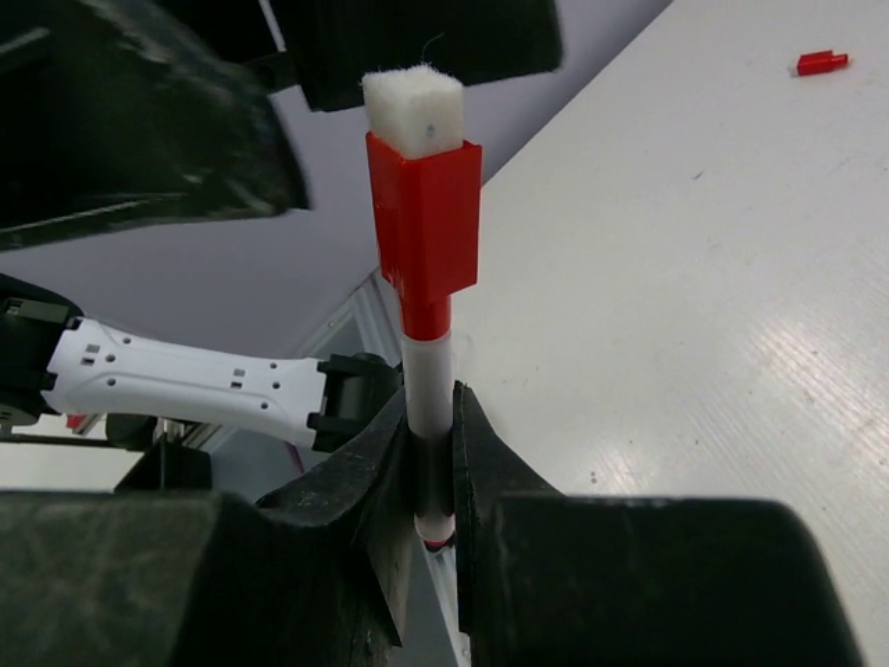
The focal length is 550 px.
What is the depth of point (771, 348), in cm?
38.8
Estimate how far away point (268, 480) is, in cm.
71.7
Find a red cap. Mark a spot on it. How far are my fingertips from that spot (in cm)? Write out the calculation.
Where the fingertips would meet: pixel (436, 398), depth ≈ 14.9 cm
Red cap: pixel (427, 198), depth ≈ 7.2 cm
Forward = object depth − fingertip depth = 7.2 − 14.9 = -7.7 cm
Right of the fingertips ≈ 0.2 cm
Down from the fingertips ≈ -3.6 cm
Straight-line distance = √(forward² + right² + down²) = √((-7.7)² + 0.2² + (-3.6)²) = 8.5 cm
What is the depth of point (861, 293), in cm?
36.4
